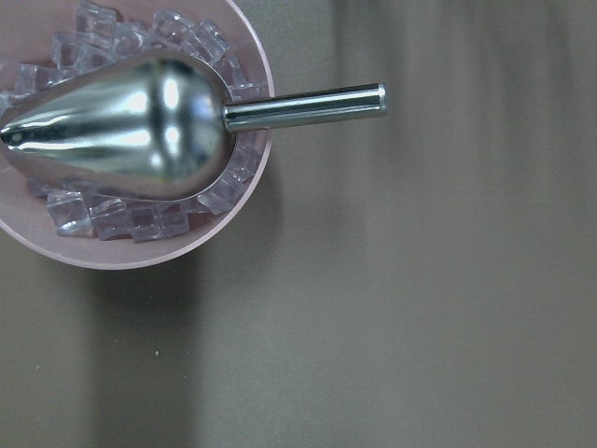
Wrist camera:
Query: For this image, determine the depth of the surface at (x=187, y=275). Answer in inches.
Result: 14.2 inches.
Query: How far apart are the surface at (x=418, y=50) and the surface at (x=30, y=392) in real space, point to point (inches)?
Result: 17.1 inches.
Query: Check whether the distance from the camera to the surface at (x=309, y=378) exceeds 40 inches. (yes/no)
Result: No.
